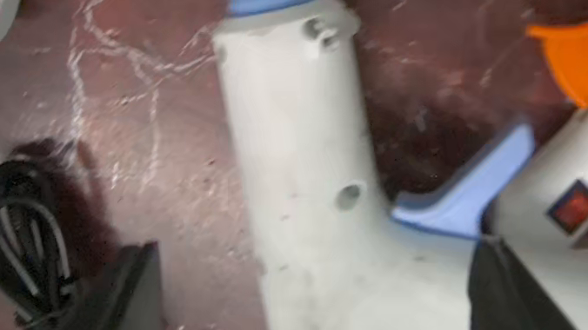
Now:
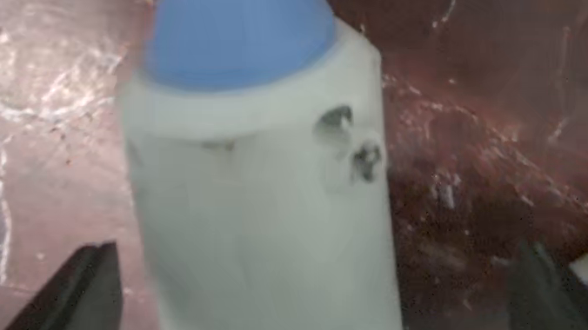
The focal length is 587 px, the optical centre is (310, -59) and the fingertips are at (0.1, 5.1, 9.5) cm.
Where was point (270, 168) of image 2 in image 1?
[281, 46]
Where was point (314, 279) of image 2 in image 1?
[307, 108]
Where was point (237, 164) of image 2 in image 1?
[266, 43]
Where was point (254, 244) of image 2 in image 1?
[275, 86]
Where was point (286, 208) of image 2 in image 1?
[289, 66]
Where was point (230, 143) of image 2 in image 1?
[262, 33]
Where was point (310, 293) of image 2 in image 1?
[306, 116]
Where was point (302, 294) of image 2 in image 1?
[300, 115]
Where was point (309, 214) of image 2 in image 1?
[300, 69]
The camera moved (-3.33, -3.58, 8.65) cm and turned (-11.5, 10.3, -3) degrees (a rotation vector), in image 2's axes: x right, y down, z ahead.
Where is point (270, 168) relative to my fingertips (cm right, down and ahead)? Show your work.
In image 1: (281, 46)
Lens distortion: small
Corrected for the turn = (281, 46) rotated by (11.5, -10.3, 3) degrees = (172, -76)
Parallax in y = -76 - 168 = -244 px
Pixels from centre = -76 - (-59) = -17 px
Depth = (focal length * move down - pixels from centre * move ahead) / parallax = (587 * (-3.58) - (-17) * 8.65) / (-244) = (-2101.46 - (-147.05)) / (-244) = -1954.41 / (-244) = 8.0 cm
Right of the camera: about -0.5 cm
Down from the camera: about 2.9 cm
From the fingertips = (right, down, depth) - fingertips = (-0.5, 2.9, 8.0) - (0.1, 5.1, 9.5) = (-0.6, -2.2, -1.5) cm
Between the fingers? no
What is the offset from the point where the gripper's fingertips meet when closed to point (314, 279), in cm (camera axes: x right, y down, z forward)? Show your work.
In image 1: (307, 108)
Lens distortion: small
Corrected for the turn = (307, 108) rotated by (11.5, -10.3, 3) degrees = (196, -16)
Parallax in y = -16 - 279 = -295 px
Pixels from centre = -16 - (-59) = 43 px
Depth = (focal length * move down - pixels from centre * move ahead) / parallax = (587 * (-3.58) - 43 * 8.65) / (-295) = (-2101.46 - 371.95) / (-295) = -2473.41 / (-295) = 8.4 cm
Right of the camera: about 0.1 cm
Down from the camera: about 4.5 cm
From the fingertips = (right, down, depth) - fingertips = (0.1, 4.5, 8.4) - (0.1, 5.1, 9.5) = (0.0, -0.6, -1.1) cm
Between the fingers? maybe
